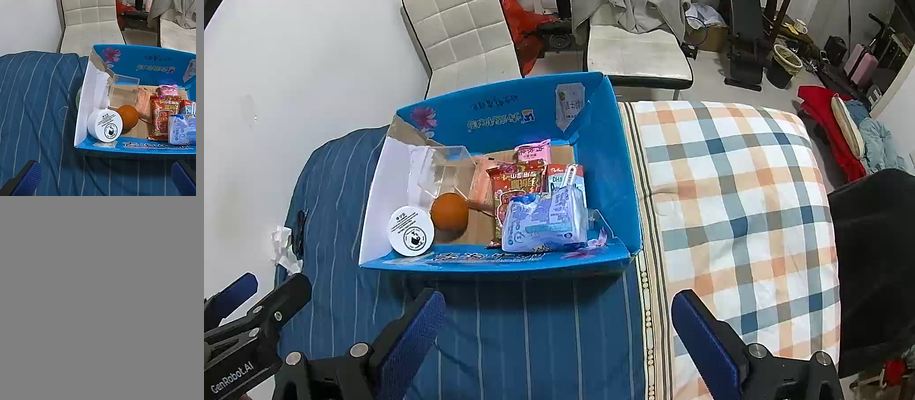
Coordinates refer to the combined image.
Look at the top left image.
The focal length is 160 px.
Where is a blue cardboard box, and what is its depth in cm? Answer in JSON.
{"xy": [156, 67], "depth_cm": 39.7}
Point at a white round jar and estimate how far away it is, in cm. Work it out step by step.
Location: (105, 126)
Opposite edges: (86, 125), (122, 125)
Size in pixels = 122 − 86 = 36 px
Real size ≈ 7.6 cm
Depth = focal length × real size / size in pixels = 160 × 7.6 / 36 = 33.8 cm
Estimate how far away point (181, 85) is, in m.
0.43
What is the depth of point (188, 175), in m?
0.09
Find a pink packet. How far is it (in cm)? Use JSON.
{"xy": [167, 89], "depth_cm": 41.4}
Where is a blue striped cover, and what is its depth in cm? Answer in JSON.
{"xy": [21, 104], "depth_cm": 41.8}
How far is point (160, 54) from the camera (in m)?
0.36
